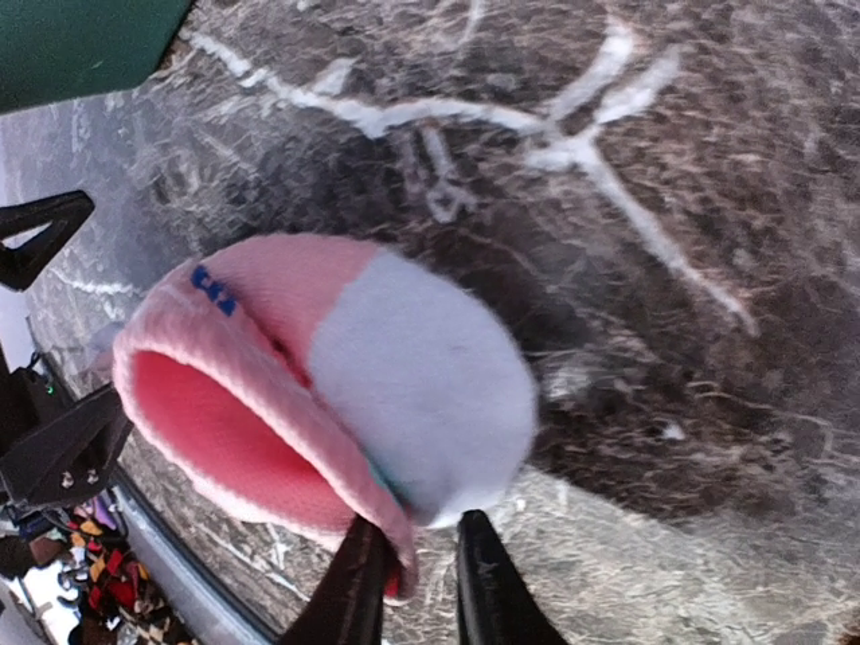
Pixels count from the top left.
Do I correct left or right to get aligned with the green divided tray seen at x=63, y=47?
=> The answer is left.
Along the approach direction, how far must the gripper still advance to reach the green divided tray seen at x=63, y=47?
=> 5.7 cm.
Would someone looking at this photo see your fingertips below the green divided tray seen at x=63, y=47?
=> Yes.
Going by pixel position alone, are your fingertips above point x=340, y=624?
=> Yes.
